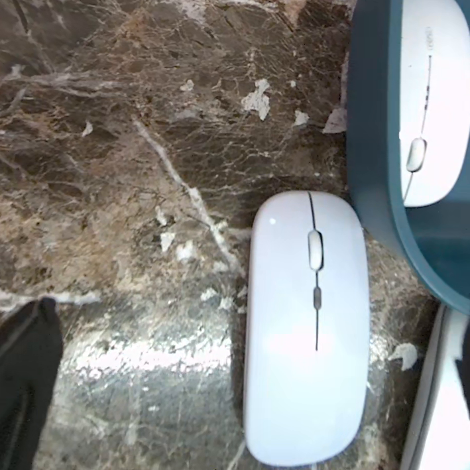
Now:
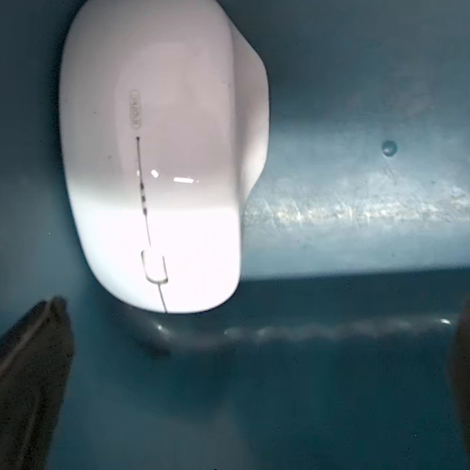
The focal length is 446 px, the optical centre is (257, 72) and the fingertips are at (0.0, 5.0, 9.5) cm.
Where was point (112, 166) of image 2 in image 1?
[412, 72]
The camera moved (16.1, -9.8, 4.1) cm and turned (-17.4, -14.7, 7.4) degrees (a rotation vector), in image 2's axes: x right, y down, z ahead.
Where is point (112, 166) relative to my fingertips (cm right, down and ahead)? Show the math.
Same point in image 1: (412, 72)
Lens distortion: small
Corrected for the turn = (412, 72) rotated by (17.4, 14.7, -7.4) degrees = (560, -112)
Parallax in x = 560 − 112 = 448 px
Pixels from centre = 560 − 257 = 303 px
Depth = (focal length × move right − pixels from centre × move ahead) / parallax = (446 × 16.1 − 303 × 4.1) / 448 = (7180.6 − 1242.3) / 448 = 5938.3 / 448 = 13.3 cm
Right of the camera ≈ -4.3 cm
Down from the camera ≈ 2.6 cm
From the fingertips = (right, down, depth) − fingertips = (-4.3, 2.6, 13.3) − (0.0, 5.0, 9.5) = (-4.3, -2.4, 3.8) cm
Between the fingers? no
